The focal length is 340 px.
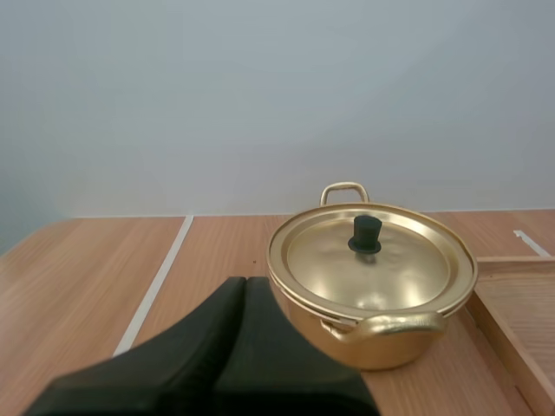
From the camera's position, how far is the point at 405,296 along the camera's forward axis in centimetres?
23.7

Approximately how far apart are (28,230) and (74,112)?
0.222 metres

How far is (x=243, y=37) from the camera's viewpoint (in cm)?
39.4

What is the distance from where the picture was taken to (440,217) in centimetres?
48.4

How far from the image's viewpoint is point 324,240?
302 mm

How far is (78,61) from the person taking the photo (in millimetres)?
407

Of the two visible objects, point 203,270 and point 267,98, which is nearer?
point 203,270

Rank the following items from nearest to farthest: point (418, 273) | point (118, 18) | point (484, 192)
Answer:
point (418, 273), point (118, 18), point (484, 192)

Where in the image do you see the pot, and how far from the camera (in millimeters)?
(373, 295), 239 millimeters

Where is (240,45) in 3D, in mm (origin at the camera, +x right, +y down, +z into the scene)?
(-51, -192, 398)

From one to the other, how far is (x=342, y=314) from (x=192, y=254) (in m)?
0.246

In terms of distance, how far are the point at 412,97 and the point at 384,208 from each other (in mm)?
168

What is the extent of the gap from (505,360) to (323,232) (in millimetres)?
177

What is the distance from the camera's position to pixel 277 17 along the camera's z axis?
0.384m

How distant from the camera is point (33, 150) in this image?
461 millimetres

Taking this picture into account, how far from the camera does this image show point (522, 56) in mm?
401

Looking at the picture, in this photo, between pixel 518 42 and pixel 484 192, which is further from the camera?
pixel 484 192

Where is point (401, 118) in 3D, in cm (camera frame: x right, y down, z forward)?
(15.2, -11.6, 43.7)
